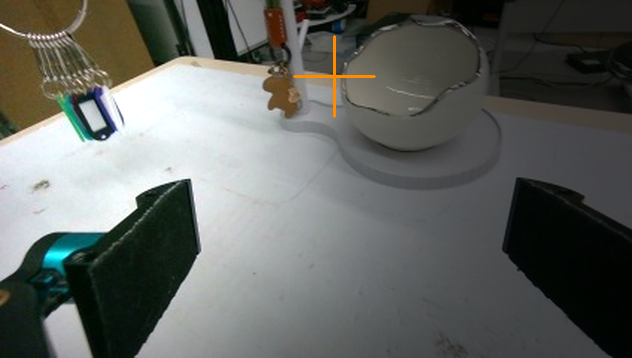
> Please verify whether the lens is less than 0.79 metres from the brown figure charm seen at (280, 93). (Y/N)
Y
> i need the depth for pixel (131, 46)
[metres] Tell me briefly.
About 1.78 metres.
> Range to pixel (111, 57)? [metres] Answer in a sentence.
The depth is 1.71 metres.
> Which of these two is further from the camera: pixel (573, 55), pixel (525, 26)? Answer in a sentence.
The more distant is pixel (573, 55).
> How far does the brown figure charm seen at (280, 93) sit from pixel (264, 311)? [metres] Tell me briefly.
Around 0.24 metres.
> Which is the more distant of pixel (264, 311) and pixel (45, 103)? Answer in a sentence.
It's pixel (45, 103).
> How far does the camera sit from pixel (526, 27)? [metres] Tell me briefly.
Maybe 1.51 metres.
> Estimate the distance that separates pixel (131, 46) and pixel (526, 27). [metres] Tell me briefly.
Around 2.02 metres.
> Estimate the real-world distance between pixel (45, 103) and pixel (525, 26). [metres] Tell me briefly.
Straight line: 2.33 metres.
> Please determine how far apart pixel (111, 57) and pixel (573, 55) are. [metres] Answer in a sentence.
That's roughly 2.54 metres.
